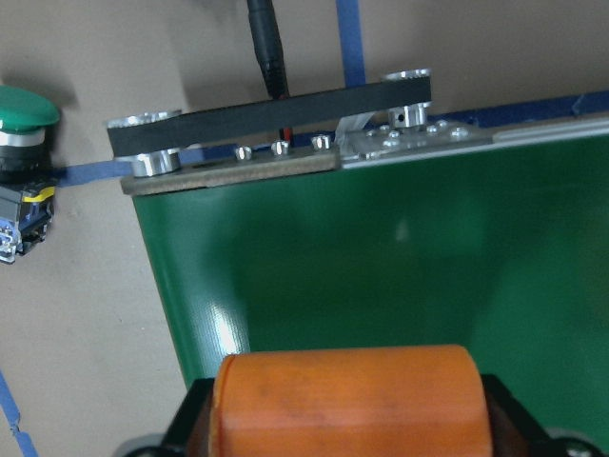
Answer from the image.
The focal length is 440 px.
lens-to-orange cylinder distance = 12.7 cm
